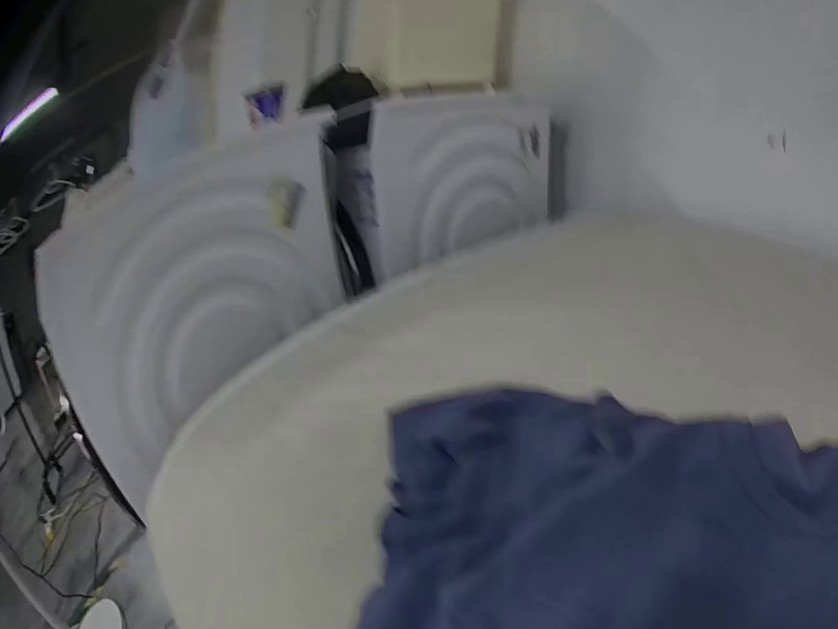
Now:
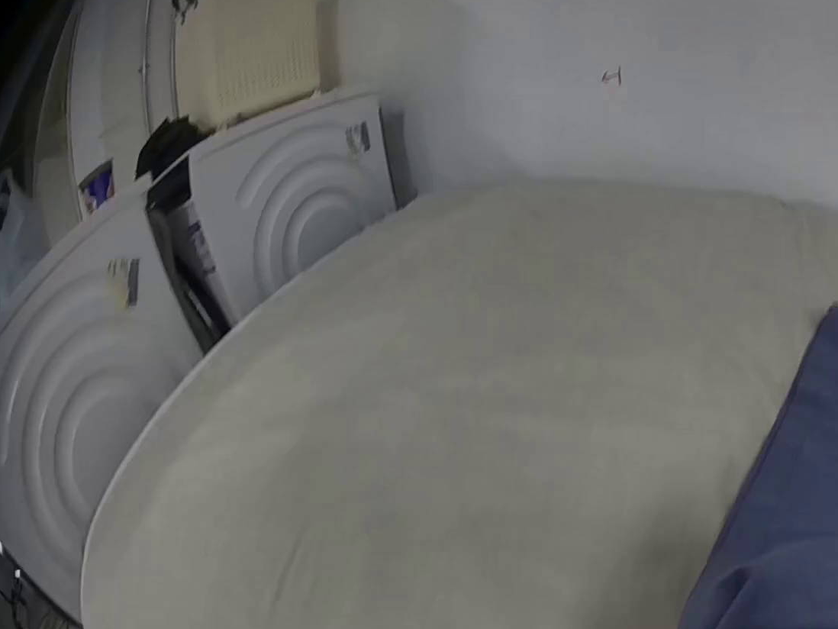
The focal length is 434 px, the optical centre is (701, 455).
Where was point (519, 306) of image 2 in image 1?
[713, 339]
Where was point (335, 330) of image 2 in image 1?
[522, 315]
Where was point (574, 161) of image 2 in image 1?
[727, 211]
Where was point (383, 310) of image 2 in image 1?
[573, 309]
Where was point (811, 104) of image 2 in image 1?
out of view
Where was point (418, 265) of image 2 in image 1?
[600, 276]
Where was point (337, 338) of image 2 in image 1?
[527, 322]
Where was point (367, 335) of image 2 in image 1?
[561, 328]
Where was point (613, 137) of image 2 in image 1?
[768, 197]
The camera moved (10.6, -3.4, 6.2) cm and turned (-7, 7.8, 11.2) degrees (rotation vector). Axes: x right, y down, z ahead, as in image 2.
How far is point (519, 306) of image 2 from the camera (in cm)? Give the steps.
Match in image 1: (713, 339)
Lens distortion: too large to triangulate
Depth by eye ≈ 41.4 cm
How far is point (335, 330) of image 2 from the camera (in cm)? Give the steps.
Match in image 1: (522, 315)
Lens distortion: too large to triangulate
Depth by eye ≈ 38.0 cm
